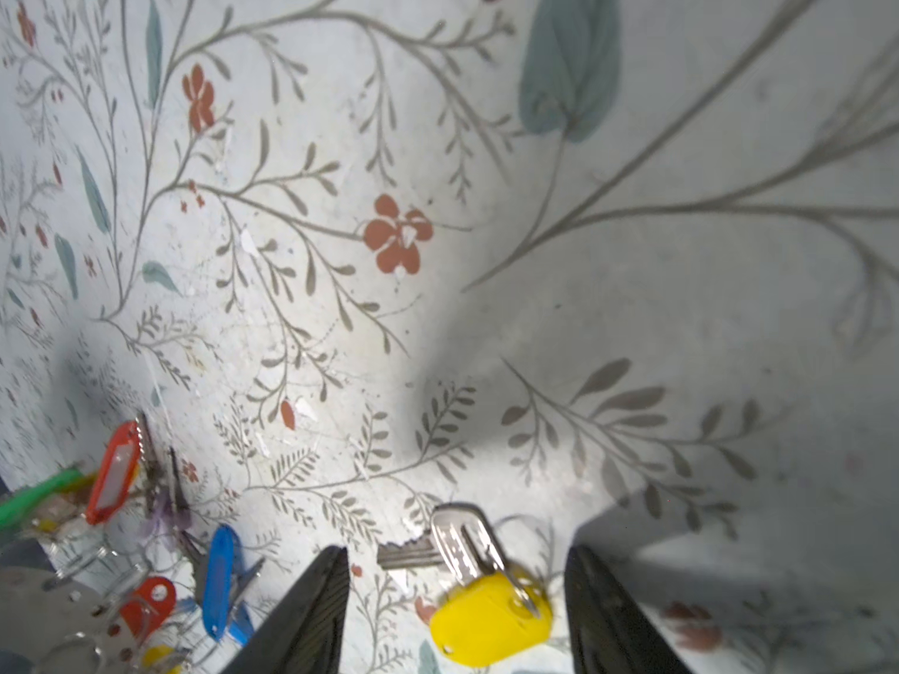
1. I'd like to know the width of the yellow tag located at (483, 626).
Looks like 2.3 centimeters.
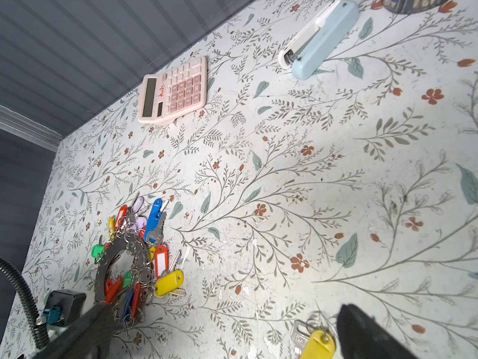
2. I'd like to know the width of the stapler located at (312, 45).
Looks like 4.8 centimeters.
